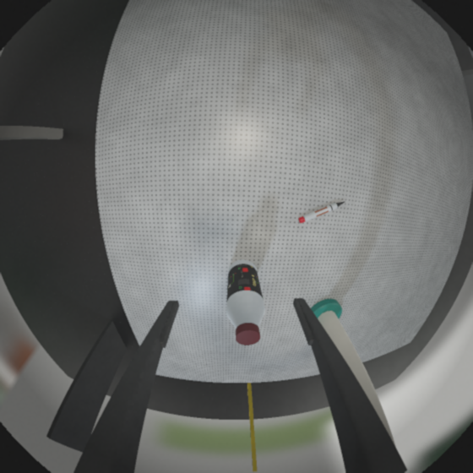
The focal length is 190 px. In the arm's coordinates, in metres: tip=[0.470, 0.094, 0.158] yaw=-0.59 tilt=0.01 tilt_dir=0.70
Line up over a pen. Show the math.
Pen: pixel (319, 212)
Spot straight below the gripper: (234, 222)
Gap right in the image ~ 0.146 m
Gap up in the image ~ 0.019 m
Image right, in the arm's axes = (cos(yaw), sin(yaw)) = (cos(-0.59), sin(-0.59)) = (0.831, -0.556)
Image up, in the arm's axes = (-sin(yaw), cos(yaw)) = (0.556, 0.831)
Move = gap right * image right + gap up * image up = 0.146 * (0.831, -0.556) + 0.019 * (0.556, 0.831) = (0.132, -0.065) m
New position = tip + move = (0.470, 0.094) + (0.132, -0.065) = (0.602, 0.029) m
Length of the move = sqrt(0.132**2 + (-0.065)**2) = 0.147 m
Lined up already (within 0.02 m)? 0.147 >= 0.02, so no
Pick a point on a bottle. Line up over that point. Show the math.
Bottle: pixel (245, 301)
Spot straight below the gripper: (234, 222)
Gap right in the image ~ 0.012 m
Gap up in the image ~ -0.074 m
Image right, in the arm's axes = (cos(yaw), sin(yaw)) = (cos(-0.59), sin(-0.59)) = (0.831, -0.556)
Image up, in the arm's axes = (-sin(yaw), cos(yaw)) = (0.556, 0.831)
Move = gap right * image right + gap up * image up = 0.012 * (0.831, -0.556) + (-0.074) * (0.556, 0.831) = (-0.031, -0.068) m
New position = tip + move = (0.470, 0.094) + (-0.031, -0.068) = (0.439, 0.026) m
Length of the move = sqrt((-0.031)**2 + (-0.068)**2) = 0.075 m
Lined up already (within 0.02 m)? 0.075 >= 0.02, so no
